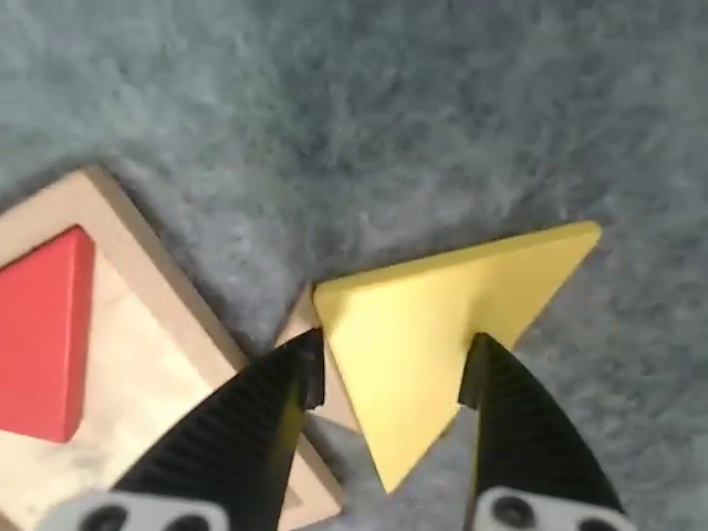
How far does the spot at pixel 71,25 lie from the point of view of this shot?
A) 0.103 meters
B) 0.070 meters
A
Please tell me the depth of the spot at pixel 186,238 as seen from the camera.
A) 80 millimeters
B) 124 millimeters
B
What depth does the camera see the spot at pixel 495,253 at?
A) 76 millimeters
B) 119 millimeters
B
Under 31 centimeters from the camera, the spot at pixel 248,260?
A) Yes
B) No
A
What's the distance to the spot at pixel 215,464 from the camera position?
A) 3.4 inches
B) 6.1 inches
A
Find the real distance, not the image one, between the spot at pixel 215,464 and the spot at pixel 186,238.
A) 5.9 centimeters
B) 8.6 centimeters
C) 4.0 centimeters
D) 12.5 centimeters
A
